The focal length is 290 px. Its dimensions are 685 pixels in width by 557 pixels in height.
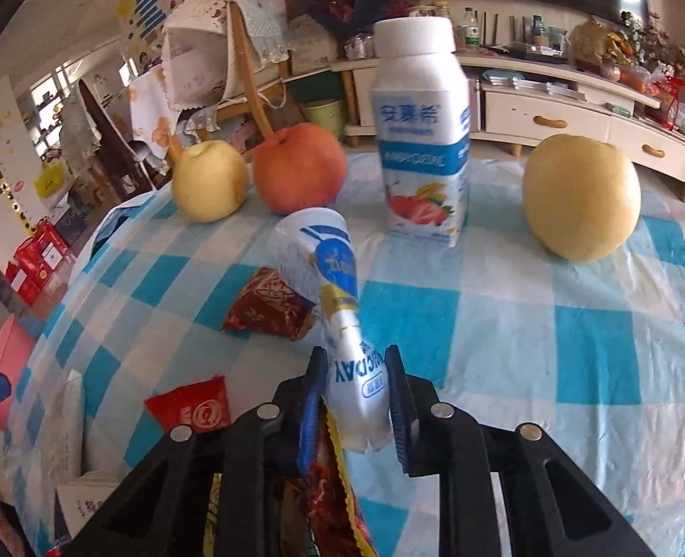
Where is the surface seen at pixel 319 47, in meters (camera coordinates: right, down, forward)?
(-0.133, -1.118, 1.089)

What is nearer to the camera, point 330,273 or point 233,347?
point 330,273

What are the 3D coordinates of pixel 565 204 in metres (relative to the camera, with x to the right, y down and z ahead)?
(0.117, -0.040, 0.118)

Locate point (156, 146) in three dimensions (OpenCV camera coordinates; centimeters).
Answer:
(-88.2, -61.8, 106.8)

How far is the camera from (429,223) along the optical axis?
168 millimetres

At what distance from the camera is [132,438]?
0.130m

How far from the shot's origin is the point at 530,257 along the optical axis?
0.152m

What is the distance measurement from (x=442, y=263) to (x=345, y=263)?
8.3 cm

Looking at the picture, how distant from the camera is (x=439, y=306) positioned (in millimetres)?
148

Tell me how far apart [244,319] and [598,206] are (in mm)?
207

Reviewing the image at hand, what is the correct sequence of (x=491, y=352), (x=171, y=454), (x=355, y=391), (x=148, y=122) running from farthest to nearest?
(x=148, y=122)
(x=491, y=352)
(x=355, y=391)
(x=171, y=454)

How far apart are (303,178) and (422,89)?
112 millimetres

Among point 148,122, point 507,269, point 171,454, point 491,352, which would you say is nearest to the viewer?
point 171,454

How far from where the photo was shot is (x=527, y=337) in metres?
0.122

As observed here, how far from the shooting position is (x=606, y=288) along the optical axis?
0.399 ft

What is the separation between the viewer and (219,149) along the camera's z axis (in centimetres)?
23.1

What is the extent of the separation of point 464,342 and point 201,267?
0.204 metres

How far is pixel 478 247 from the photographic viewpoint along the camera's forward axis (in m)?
0.168

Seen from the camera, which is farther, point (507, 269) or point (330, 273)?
point (507, 269)

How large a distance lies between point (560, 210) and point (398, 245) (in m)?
0.104

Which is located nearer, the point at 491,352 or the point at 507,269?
the point at 491,352

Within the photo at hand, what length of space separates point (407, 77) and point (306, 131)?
105 millimetres

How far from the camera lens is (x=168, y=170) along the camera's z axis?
121.6 cm
